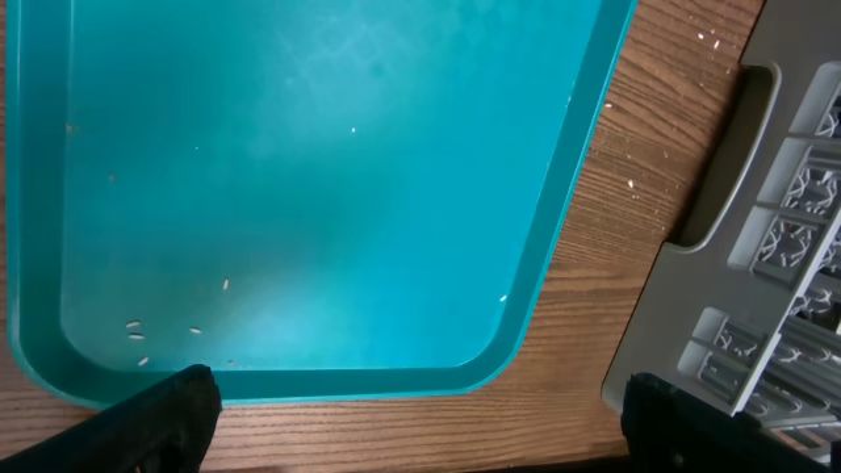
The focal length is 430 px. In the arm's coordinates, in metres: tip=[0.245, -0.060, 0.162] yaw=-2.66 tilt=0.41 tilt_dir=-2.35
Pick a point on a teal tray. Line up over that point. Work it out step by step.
Teal tray: at (293, 162)
Going straight down, the gripper lands at: (306, 203)
Error right in the picture: about -0.005 m
Error up in the picture: about 0.024 m
Picture right, in the arm's axes = (cos(yaw), sin(yaw)) = (cos(-2.66), sin(-2.66)) = (-0.886, -0.463)
Picture up, in the arm's axes = (-sin(yaw), cos(yaw)) = (0.463, -0.886)
Move = error right * picture right + error up * picture up = -0.005 * (-0.886, -0.463) + 0.024 * (0.463, -0.886) = (0.016, -0.019) m
Goal = tip + move = (0.245, -0.060) + (0.016, -0.019) = (0.261, -0.079) m
Distance to move = sqrt(0.016^2 + (-0.019)^2) = 0.025 m
Lined up before the move (within 0.02 m)? 0.025 >= 0.02, so no
